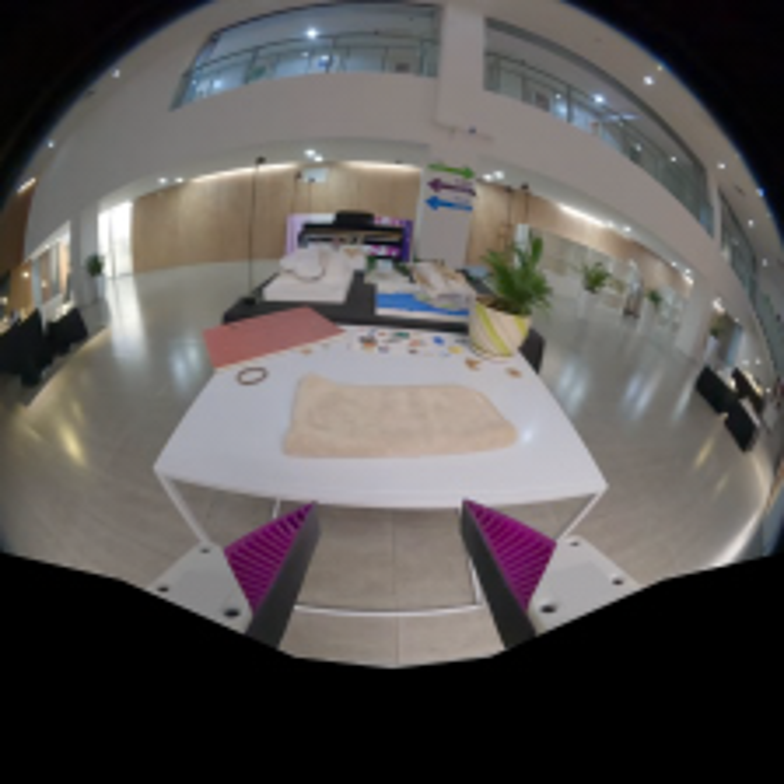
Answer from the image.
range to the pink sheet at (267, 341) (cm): 75.7
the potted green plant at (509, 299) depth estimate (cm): 72.8
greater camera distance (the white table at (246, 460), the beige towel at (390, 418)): beige towel
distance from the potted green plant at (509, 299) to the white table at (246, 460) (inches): 27.5
